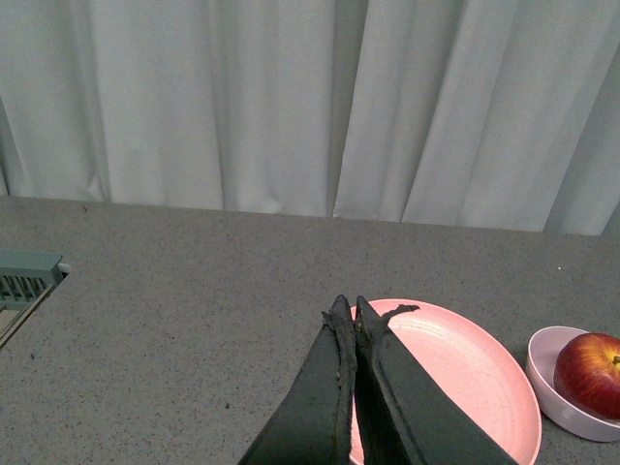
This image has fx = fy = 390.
Comparing the spot at pixel (216, 144) and the spot at pixel (156, 276), the smaller distance from the camera belongs to the spot at pixel (156, 276).
In the real scene, the spot at pixel (539, 167) and the spot at pixel (200, 213) are separated by 58cm, point to point.
Going straight from the spot at pixel (120, 171) to the spot at pixel (161, 378) covers 40cm.
The segment joining the spot at pixel (305, 406) and the spot at pixel (216, 144) has a length of 61cm.
The photo places the spot at pixel (161, 378) at a depth of 40cm.
Of the spot at pixel (305, 406) and the spot at pixel (539, 167), the more distant from the viewpoint is the spot at pixel (539, 167).
